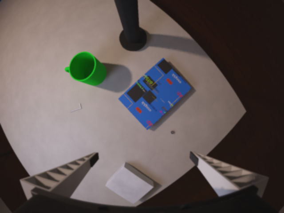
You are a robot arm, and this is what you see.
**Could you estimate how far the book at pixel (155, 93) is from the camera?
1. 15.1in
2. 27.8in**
1

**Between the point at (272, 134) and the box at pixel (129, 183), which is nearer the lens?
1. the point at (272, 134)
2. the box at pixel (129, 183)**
2

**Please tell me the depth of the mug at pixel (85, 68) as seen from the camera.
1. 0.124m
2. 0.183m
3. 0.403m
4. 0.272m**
3

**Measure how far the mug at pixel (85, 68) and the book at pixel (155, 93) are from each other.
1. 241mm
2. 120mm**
1

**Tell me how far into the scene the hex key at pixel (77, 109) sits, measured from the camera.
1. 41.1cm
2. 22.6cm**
1

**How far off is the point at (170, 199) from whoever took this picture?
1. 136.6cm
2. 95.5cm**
1

